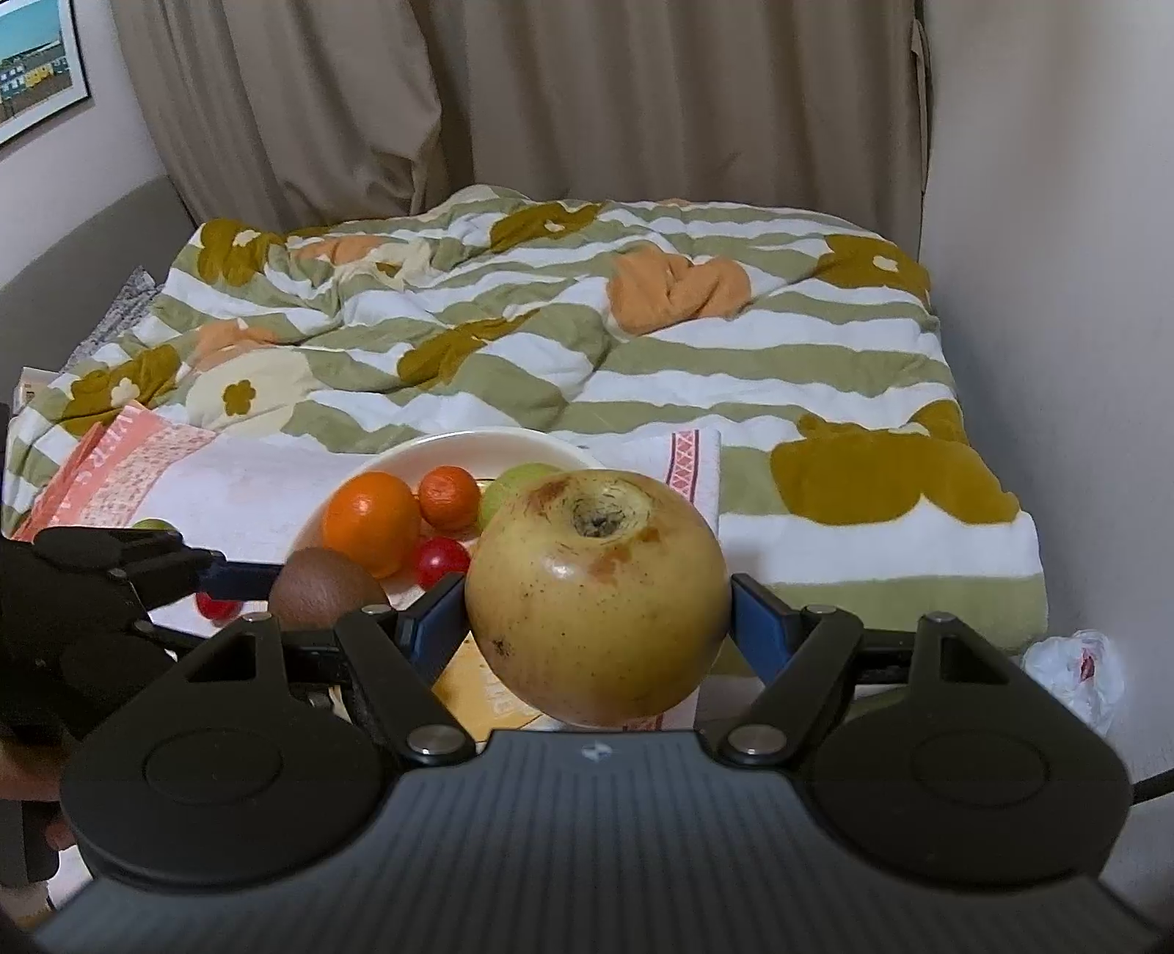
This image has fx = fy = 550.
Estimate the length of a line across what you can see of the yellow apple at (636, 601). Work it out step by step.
True span ≈ 6.0 cm
Edges: (465, 587), (729, 610)
Span in the image = √((729 - 465)² + (610 - 587)²) = 265 px
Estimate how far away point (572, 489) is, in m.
0.125
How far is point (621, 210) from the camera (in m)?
1.051
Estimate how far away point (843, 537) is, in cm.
39.0
